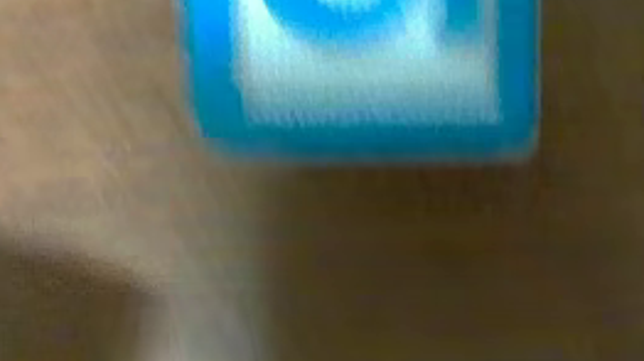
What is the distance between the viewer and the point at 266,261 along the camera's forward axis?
10.4 cm

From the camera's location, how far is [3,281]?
11.1cm

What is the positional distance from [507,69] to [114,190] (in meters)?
0.058

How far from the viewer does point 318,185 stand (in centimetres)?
10.2

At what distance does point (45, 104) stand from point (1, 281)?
0.023 m

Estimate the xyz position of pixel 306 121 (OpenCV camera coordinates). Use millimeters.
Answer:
(-1, -5, 71)

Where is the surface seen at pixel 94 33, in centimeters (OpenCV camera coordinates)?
(-2.7, -1.8, 10.7)

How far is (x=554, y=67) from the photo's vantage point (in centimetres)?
9.6

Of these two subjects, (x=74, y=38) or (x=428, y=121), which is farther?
(x=74, y=38)

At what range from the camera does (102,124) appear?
0.353 feet

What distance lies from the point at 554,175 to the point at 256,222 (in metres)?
0.038

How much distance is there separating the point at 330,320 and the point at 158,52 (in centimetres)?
3.9

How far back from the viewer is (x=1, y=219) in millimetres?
111

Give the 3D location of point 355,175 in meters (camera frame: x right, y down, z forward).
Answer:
(0.004, -0.001, 0.101)

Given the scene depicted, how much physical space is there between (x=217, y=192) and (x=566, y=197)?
0.143ft

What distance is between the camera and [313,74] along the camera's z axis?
0.070m

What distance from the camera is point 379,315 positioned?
0.101m

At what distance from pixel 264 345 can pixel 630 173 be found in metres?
0.051

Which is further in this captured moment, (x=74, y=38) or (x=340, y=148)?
(x=74, y=38)

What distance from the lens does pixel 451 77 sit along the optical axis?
6.8 centimetres

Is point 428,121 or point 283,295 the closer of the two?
point 428,121
